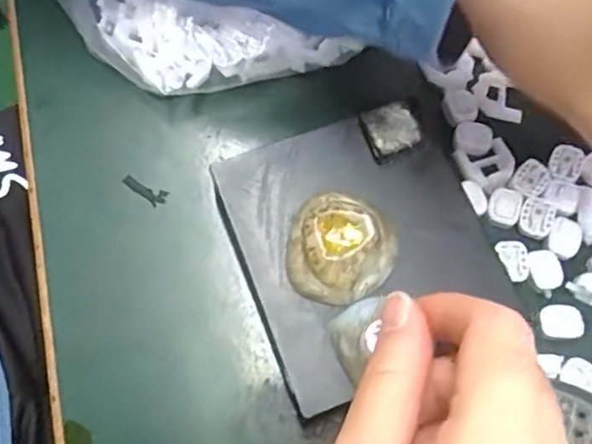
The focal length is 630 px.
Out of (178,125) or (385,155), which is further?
(178,125)

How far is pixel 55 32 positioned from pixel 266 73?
10.2 cm

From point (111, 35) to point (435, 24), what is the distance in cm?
15.8

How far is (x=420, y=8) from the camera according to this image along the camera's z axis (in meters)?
0.197

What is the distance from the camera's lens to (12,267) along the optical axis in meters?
0.435

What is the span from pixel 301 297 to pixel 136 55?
0.135 m

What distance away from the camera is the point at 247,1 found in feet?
0.795

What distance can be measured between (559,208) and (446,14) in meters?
0.109

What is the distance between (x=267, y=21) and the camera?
261 mm

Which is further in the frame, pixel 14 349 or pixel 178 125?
pixel 14 349

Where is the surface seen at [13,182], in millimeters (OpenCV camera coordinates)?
(-204, -28, 458)

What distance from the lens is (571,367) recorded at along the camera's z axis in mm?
242

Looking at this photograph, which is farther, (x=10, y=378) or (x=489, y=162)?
(x=10, y=378)

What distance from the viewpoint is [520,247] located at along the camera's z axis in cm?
25.7

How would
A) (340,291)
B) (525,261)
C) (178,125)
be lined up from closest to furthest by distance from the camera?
(340,291) < (525,261) < (178,125)

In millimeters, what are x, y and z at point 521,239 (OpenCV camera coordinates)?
(93, 7, 260)

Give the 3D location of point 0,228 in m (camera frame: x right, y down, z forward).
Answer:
(-0.205, 0.004, 0.440)

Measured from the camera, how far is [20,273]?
0.433 meters

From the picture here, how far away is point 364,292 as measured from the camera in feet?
0.764

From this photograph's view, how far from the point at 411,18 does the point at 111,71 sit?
15.3cm

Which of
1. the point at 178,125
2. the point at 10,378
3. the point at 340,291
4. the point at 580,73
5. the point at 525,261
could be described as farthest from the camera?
the point at 10,378

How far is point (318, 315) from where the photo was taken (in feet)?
0.760

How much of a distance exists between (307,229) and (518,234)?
0.092 metres
